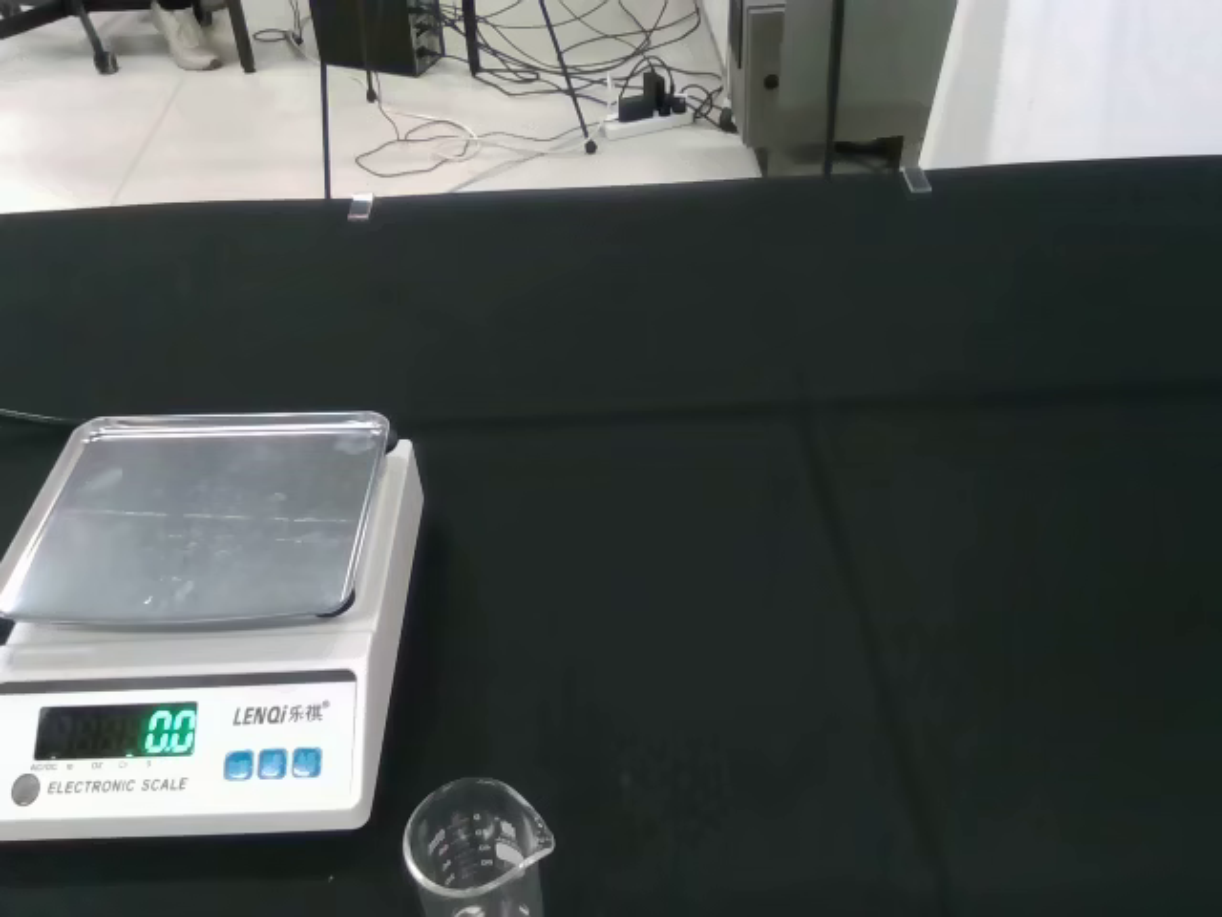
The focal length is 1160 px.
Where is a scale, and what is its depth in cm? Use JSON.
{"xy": [205, 572], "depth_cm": 59.8}
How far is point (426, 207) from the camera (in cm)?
102.7
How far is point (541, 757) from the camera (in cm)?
59.0
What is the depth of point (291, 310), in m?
0.91
